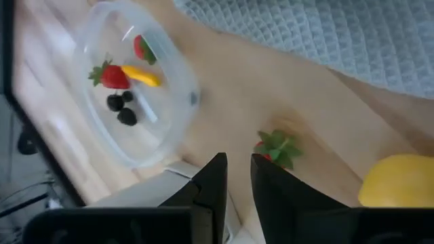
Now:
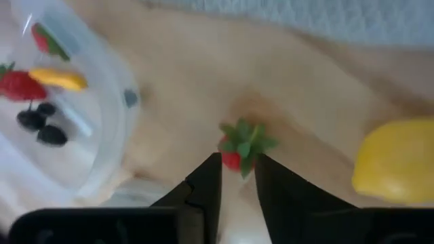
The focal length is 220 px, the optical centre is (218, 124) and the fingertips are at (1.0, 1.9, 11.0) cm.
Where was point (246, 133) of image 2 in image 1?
[277, 142]
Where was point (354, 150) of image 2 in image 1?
[365, 170]
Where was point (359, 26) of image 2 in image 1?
[381, 76]
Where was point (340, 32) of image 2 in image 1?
[365, 77]
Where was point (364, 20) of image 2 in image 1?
[385, 73]
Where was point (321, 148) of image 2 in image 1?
[338, 164]
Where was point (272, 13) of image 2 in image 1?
[313, 54]
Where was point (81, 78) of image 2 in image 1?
[158, 78]
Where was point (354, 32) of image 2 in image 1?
[377, 79]
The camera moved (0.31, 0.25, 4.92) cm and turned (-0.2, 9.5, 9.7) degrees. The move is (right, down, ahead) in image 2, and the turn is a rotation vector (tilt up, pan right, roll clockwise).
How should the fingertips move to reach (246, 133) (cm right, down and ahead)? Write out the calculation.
In image 1: (277, 142)
Lens distortion: small
Corrected for the turn = (277, 142) rotated by (0.2, -9.5, -9.7) degrees = (241, 134)
Parallax in x = 241 - 246 = -5 px, too small to triangulate
Depth by eye ≈ 15.4 cm
Right of the camera = (x - centre x) · depth / focal length = (246 - 218) · 15.4 / 220 = 2.0 cm
Down from the camera = (y - centre y) · depth / focal length = (133 - 124) · 15.4 / 220 = 0.6 cm
From the fingertips = (right, down, depth) - fingertips = (2.0, 0.6, 15.4) - (1.0, 1.9, 11.0) = (1.0, -1.3, 4.4) cm
Is that point where the fingertips would close? no
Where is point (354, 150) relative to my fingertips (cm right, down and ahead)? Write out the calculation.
In image 1: (365, 170)
Lens distortion: small
Corrected for the turn = (365, 170) rotated by (0.2, -9.5, -9.7) degrees = (322, 145)
Parallax in x = 322 - 354 = -32 px
Pixels from centre = 322 - 218 = 104 px
Depth = (focal length · move right - pixels from centre · move ahead) / parallax = (220 · 0.31 - 104 · 4.92) / (-32) = (68.2 - 511.68) / (-32) = -443.48 / (-32) = 13.9 cm
Right of the camera = (x - centre x) · depth / focal length = (354 - 218) · 13.9 / 220 = 8.6 cm
Down from the camera = (y - centre y) · depth / focal length = (150 - 124) · 13.9 / 220 = 1.6 cm
From the fingertips = (right, down, depth) - fingertips = (8.6, 1.6, 13.9) - (1.0, 1.9, 11.0) = (7.6, -0.3, 2.9) cm
Is that point where the fingertips would close? no
